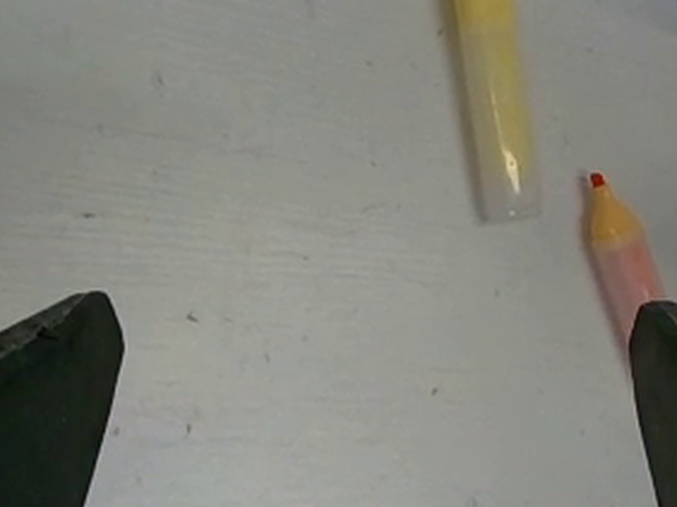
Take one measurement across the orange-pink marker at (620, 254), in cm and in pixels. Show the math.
Physical size ≈ 2.4 cm
Edges: (592, 264), (647, 246)
Size in the image = √((647 − 592)² + (264 − 246)²) = 58 px
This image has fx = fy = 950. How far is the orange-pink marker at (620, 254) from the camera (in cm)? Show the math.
Depth = focal length × physical size / size in the image = 950 × 2.4 / 58 = 39.3 cm
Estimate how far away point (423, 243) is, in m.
0.355
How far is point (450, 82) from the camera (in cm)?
36.9
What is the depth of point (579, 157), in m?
0.392
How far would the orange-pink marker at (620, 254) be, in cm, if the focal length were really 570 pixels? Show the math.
Depth = focal length × physical size / size in the image = 570 × 2.4 / 58 = 23.6 cm
